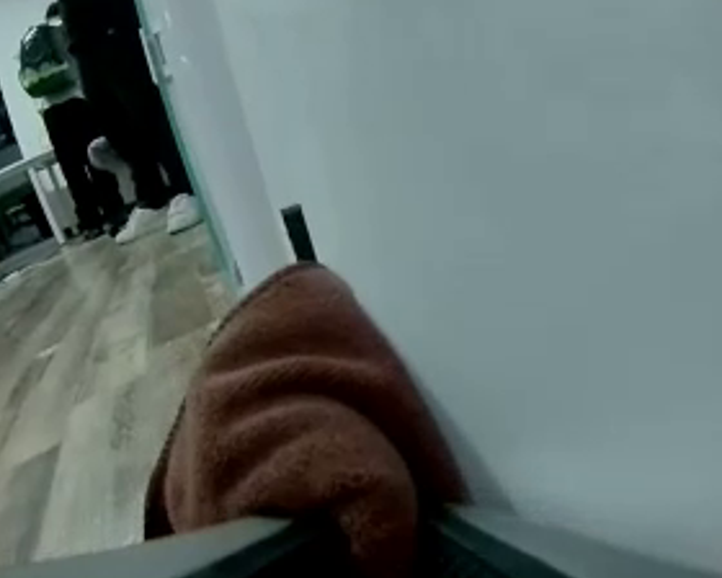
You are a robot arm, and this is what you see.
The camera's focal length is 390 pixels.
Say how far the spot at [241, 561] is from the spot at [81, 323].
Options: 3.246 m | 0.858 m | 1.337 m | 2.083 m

0.858 m

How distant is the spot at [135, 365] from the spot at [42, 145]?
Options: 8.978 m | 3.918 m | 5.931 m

3.918 m

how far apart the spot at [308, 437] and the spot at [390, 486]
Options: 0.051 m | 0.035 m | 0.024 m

0.024 m

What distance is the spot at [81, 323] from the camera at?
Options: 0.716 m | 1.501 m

0.716 m

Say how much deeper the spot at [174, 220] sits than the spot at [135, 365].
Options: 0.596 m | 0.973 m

0.973 m

